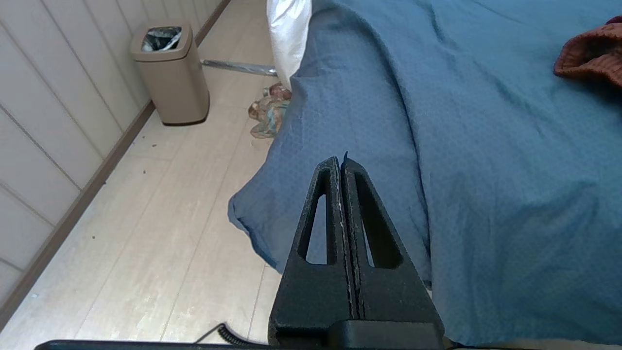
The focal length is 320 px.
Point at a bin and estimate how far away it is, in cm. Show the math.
Position in the image: (169, 67)
Opposite edges: (143, 80), (200, 64)
Span in the image = √((200 - 143)² + (80 - 64)²) = 59 px
Physical span ≈ 19.9 cm
Distance from the camera = focal length · physical span / span in the image = 320 · 19.9 / 59 = 107.9 cm
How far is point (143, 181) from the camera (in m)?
1.121
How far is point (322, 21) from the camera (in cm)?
47.8
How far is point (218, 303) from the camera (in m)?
0.877
